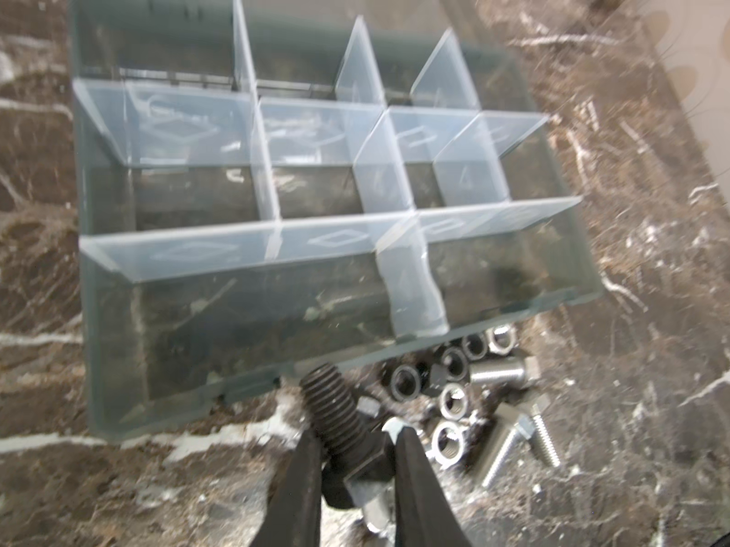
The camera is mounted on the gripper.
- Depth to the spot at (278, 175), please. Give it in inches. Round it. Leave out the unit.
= 8
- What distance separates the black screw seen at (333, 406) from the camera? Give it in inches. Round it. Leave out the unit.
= 3
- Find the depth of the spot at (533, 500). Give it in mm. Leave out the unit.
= 215
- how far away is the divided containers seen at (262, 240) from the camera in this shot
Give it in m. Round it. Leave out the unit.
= 0.15
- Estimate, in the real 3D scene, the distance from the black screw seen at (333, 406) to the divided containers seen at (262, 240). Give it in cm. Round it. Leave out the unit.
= 9
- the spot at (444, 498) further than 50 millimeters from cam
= Yes.
